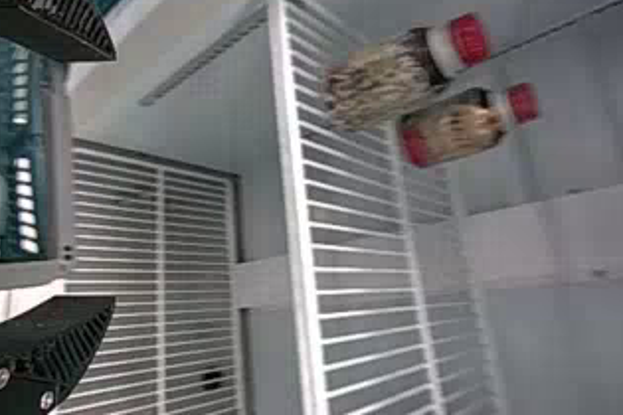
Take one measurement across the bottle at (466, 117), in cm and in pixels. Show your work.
Physical size ≈ 6.1 cm
Edges: (459, 93), (478, 151)
Size in the image = √((478 − 459)² + (151 − 93)²) = 61 px
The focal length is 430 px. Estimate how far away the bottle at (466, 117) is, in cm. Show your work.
Depth = focal length × physical size / size in the image = 430 × 6.1 / 61 = 43.0 cm
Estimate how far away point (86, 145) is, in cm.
70.9
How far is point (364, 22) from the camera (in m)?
0.47
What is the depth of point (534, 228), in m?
0.50
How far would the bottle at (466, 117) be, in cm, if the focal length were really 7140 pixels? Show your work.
Depth = focal length × physical size / size in the image = 7140 × 6.1 / 61 = 714.0 cm
